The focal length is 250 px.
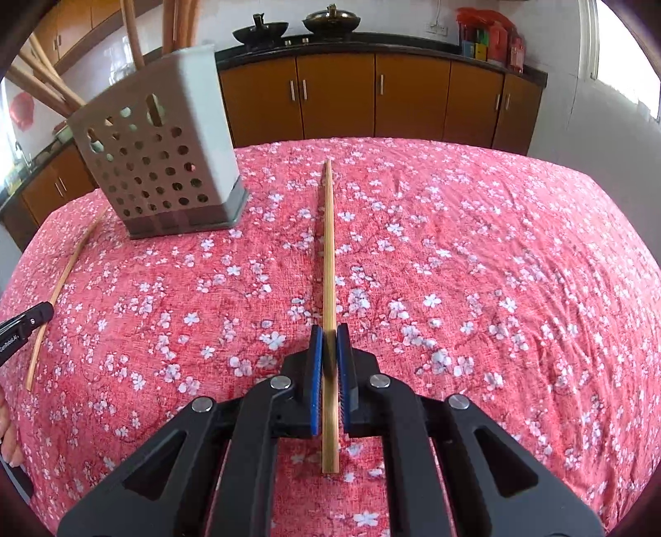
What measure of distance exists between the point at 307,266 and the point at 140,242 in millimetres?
168

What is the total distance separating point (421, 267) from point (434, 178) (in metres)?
0.126

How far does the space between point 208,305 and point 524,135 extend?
6.324ft

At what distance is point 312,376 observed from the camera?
0.079 meters

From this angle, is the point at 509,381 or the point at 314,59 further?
the point at 314,59

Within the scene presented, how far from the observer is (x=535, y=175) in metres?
0.256

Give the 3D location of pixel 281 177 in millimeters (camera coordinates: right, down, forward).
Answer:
(-47, -89, 236)

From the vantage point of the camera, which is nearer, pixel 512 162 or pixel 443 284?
pixel 443 284

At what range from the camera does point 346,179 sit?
0.749 ft

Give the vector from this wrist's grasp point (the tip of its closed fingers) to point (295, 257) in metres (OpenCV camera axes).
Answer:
(-0.024, -0.043, 0.037)

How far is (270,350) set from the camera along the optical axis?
12.5 centimetres

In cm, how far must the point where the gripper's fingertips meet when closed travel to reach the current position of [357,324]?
1.5

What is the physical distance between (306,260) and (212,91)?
0.139 m

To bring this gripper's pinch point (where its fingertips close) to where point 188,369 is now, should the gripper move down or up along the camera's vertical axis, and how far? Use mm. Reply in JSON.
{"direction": "down", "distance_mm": 19}

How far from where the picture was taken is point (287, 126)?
3.745 ft

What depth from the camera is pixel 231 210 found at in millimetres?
188

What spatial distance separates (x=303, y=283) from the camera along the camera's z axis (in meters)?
0.153

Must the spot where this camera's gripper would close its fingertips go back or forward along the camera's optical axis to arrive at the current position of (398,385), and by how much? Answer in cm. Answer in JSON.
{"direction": "back", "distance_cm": 5.8}

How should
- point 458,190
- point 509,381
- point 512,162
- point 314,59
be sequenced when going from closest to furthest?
point 509,381 < point 458,190 < point 512,162 < point 314,59

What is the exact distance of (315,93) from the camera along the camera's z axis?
3.351 feet

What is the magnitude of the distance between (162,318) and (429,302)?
0.167 meters

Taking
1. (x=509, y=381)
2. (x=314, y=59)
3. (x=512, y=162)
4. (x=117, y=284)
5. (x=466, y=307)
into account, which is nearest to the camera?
(x=509, y=381)

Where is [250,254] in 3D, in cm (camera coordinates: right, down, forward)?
(-5.4, -1.0, 17.0)

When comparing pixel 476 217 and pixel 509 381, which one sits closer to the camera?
pixel 509 381

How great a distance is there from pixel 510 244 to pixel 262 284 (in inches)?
7.52

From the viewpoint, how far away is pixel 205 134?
0.136 metres

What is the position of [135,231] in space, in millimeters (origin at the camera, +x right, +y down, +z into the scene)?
(-186, -36, 191)
